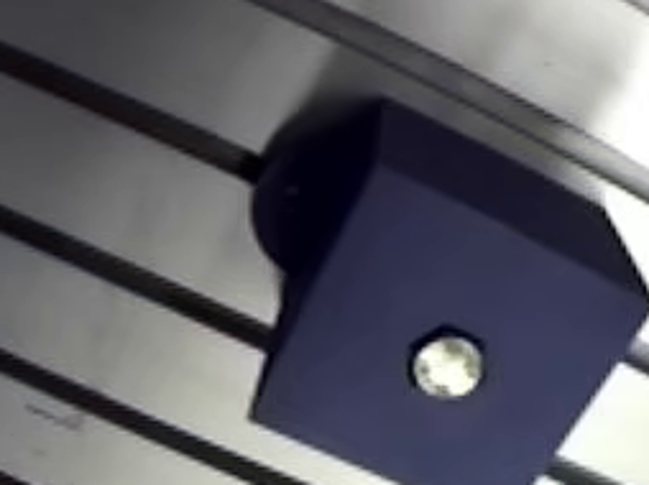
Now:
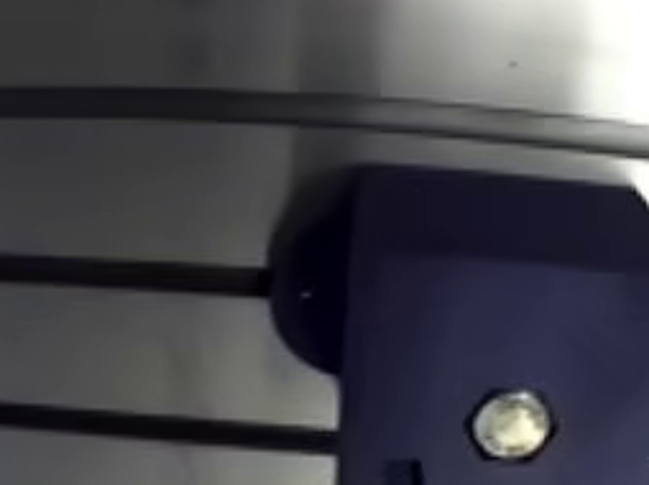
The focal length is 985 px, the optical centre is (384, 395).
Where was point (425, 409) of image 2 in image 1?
[382, 324]
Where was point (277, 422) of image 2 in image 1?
[212, 296]
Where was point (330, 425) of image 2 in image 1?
[267, 319]
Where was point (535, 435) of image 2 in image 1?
[463, 383]
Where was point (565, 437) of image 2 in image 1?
[486, 396]
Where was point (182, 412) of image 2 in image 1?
[127, 255]
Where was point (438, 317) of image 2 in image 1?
[427, 250]
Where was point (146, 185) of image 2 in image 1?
[185, 40]
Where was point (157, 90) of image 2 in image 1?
out of view
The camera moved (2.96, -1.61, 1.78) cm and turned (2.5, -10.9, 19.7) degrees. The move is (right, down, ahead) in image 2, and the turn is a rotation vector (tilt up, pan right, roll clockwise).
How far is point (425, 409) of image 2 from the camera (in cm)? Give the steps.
In image 1: (382, 324)
Lens distortion: small
Without the rotation = (382, 324) rotated by (-2.5, 10.9, -19.7) degrees = (551, 338)
Shift in x = 551 - 425 = 126 px
Pixels from centre = 551 - 384 = 167 px
Depth = (focal length × move right - pixels from centre × move ahead) / shift = (985 × 2.96 - 167 × 1.78) / 126 = (2915.6 - 297.26) / 126 = 2618.34 / 126 = 20.8 cm
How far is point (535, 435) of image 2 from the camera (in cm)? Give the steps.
In image 1: (463, 383)
Lens distortion: small
Without the rotation = (463, 383) rotated by (-2.5, 10.9, -19.7) degrees = (651, 366)
Shift in x = 651 - 535 = 116 px
Pixels from centre = 651 - 384 = 267 px
Depth = (focal length × move right - pixels from centre × move ahead) / shift = (985 × 2.96 - 267 × 1.78) / 116 = (2915.6 - 475.26) / 116 = 2440.34 / 116 = 21.0 cm
